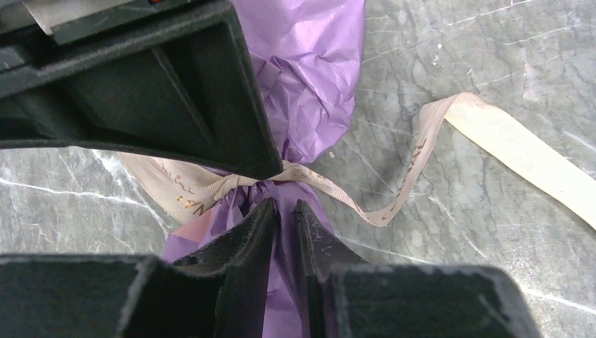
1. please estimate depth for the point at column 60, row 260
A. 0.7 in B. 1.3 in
B
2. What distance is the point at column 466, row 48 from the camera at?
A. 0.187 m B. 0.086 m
A
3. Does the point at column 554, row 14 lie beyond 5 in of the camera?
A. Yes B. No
A
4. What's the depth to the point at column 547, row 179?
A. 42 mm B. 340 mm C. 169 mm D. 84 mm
C
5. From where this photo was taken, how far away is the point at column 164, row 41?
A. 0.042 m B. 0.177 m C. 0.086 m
C
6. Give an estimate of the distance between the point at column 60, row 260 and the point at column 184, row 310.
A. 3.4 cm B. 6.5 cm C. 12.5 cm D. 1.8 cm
D
